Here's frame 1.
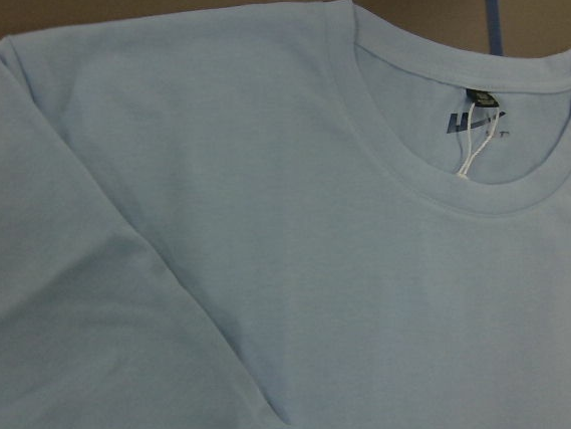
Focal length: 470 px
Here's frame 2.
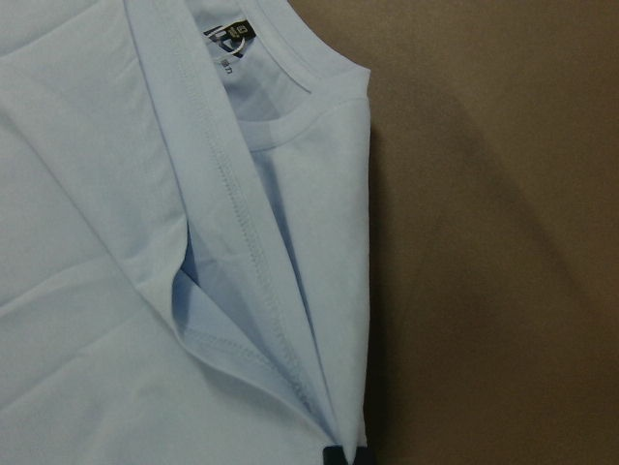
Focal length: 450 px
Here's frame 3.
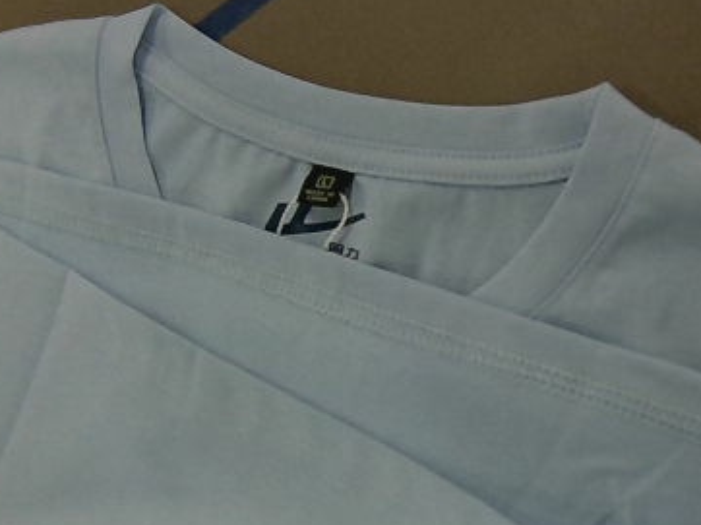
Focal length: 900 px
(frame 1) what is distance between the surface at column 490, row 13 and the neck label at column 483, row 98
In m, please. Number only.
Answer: 0.060
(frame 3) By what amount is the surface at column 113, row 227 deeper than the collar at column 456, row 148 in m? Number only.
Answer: 0.048
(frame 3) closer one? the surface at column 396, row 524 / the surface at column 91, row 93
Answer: surface at column 396, row 524
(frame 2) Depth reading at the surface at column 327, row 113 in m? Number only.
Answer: 0.238
